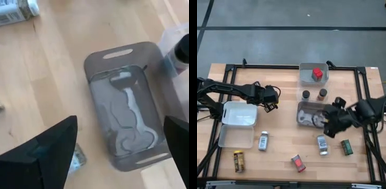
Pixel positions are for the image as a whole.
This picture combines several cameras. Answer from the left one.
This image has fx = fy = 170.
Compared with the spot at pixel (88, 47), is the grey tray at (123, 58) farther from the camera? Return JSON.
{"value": false}
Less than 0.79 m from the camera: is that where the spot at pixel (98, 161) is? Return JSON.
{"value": true}
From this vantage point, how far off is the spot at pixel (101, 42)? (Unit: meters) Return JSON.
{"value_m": 0.384}
